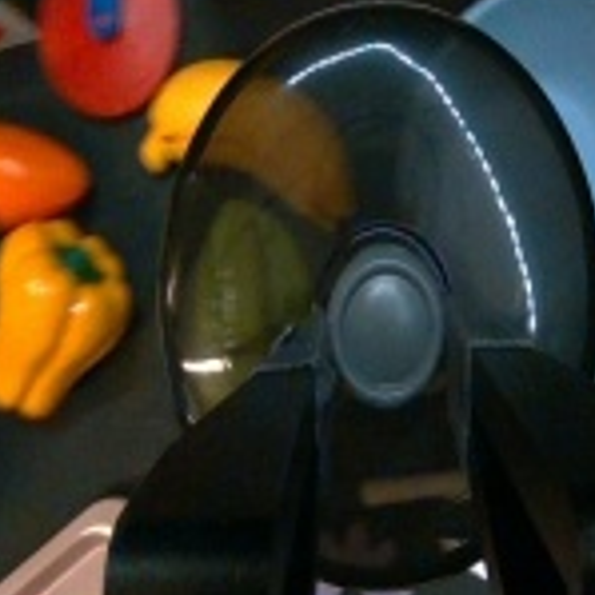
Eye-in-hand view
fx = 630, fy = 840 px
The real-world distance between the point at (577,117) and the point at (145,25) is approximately 203 mm.
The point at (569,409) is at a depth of 90 mm.
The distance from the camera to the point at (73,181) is 276 mm.
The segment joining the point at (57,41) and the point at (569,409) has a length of 271 mm.
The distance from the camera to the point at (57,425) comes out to 301 mm.
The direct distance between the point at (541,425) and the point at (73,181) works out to 235 mm.
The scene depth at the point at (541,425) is 87 mm.
